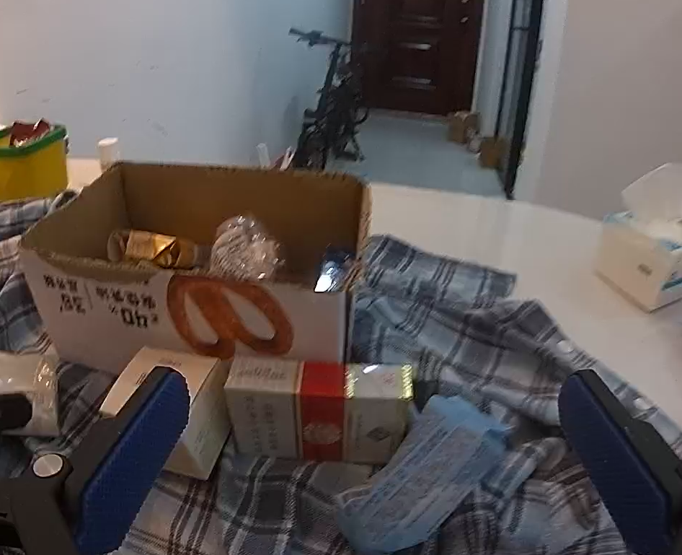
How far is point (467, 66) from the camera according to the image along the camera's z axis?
3.646 meters

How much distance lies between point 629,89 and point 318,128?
141.9cm

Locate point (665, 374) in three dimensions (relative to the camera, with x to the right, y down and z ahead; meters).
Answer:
(0.252, 0.083, 0.275)

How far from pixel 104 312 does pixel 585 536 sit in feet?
0.913

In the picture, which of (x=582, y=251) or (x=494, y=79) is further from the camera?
(x=494, y=79)

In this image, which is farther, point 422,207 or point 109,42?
point 109,42

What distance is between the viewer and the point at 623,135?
1.323m

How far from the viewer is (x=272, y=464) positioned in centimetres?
22.0

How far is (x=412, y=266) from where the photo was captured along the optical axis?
1.304 ft

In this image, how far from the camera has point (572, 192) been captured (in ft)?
4.881

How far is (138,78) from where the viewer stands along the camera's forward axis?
108.7 centimetres

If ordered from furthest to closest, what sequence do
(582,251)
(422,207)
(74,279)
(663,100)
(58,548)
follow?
(663,100) → (422,207) → (582,251) → (74,279) → (58,548)

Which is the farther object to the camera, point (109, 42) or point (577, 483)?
point (109, 42)

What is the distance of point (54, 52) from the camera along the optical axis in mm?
744

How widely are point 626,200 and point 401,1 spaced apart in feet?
12.903

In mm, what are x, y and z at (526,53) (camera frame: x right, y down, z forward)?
(1048, -1263, 2130)

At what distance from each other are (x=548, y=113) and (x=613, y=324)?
1327 mm

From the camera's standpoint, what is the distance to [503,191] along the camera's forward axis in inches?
100.37

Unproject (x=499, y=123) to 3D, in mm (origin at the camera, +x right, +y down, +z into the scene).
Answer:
(1116, -1080, 2848)

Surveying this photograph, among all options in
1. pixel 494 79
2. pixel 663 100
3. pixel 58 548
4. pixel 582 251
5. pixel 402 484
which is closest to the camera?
pixel 58 548

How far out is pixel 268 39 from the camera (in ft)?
6.332

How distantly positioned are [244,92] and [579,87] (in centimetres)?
138.3

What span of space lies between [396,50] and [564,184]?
286.1cm
